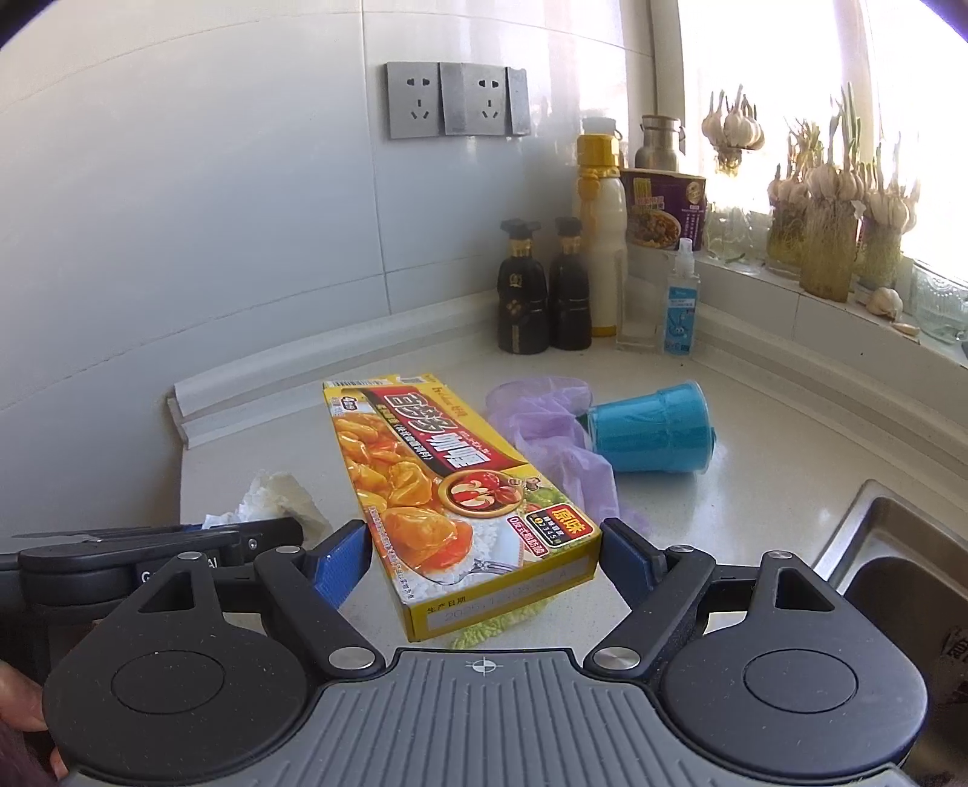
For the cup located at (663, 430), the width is 54 millimeters.
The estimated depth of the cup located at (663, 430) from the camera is 291 millimeters.
